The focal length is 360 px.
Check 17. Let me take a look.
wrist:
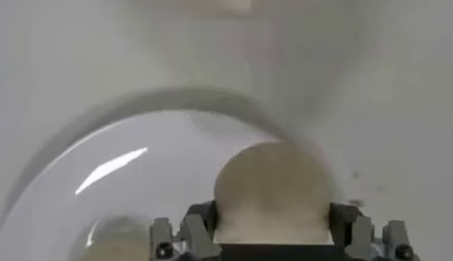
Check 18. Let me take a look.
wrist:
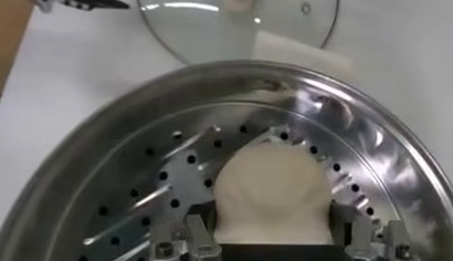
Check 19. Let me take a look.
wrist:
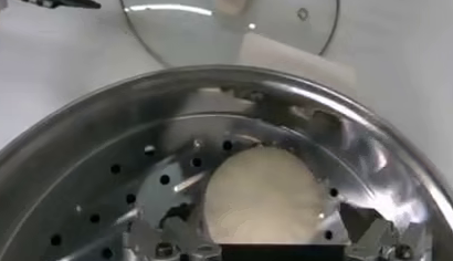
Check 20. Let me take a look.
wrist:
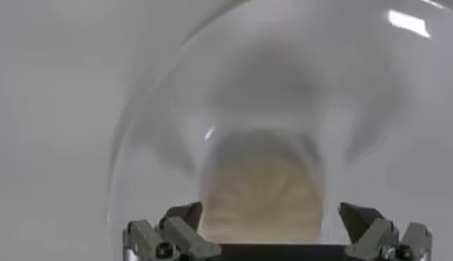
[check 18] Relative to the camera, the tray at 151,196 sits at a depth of 0.279 metres.
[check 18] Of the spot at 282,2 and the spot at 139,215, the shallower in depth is the spot at 139,215.
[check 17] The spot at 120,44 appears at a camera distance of 0.368 metres.
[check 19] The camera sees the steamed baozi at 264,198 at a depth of 0.211 metres.
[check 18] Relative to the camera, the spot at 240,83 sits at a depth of 0.254 metres.
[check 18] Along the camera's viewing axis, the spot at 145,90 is 0.225 metres out.
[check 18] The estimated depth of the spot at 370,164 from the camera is 0.281 metres.
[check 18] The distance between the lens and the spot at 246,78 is 0.245 metres.
